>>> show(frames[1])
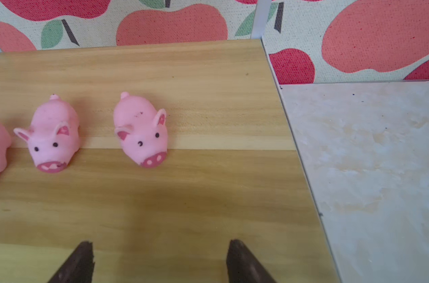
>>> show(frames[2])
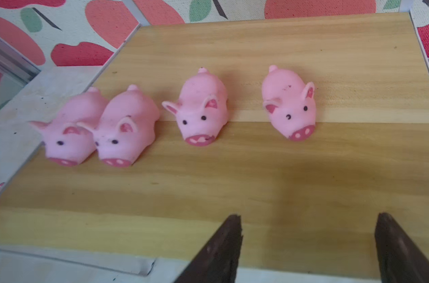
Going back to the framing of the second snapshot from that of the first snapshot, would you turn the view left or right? Left
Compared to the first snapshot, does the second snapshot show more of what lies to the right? No
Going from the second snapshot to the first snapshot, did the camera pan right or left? Right
